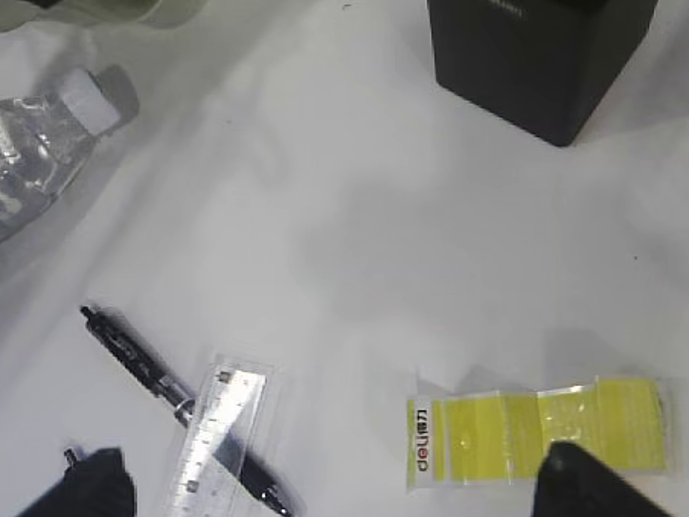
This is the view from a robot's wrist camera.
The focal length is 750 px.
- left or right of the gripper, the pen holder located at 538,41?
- Right.
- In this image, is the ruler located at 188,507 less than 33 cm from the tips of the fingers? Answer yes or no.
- Yes.
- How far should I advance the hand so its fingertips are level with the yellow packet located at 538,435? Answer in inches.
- 6.5 in.
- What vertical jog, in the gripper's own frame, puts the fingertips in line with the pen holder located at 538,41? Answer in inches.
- 1.9 in up.
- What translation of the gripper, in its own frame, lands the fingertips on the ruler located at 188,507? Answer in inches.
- 2.4 in left, 5.8 in down, 6.8 in forward.
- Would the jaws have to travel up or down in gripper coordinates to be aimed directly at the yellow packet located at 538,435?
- Down.
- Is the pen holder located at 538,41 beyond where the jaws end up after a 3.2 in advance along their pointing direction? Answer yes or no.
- Yes.
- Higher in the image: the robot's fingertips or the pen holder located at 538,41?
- The pen holder located at 538,41.
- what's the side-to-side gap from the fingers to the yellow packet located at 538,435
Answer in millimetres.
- 92 mm right.
